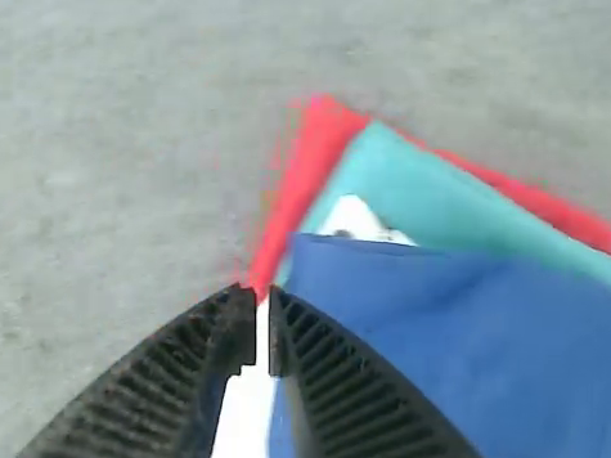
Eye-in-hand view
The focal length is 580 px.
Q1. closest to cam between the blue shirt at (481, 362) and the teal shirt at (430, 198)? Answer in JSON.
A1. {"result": "blue shirt"}

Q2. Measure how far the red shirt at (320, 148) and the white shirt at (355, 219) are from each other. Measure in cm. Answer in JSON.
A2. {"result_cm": 4.0}

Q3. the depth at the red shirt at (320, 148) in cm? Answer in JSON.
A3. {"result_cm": 27.7}

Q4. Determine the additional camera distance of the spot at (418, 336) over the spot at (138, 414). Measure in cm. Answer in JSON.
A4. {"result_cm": 13.4}

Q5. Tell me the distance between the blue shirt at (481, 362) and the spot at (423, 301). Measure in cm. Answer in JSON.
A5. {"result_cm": 3.0}

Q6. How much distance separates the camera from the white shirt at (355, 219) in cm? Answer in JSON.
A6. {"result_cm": 26.3}

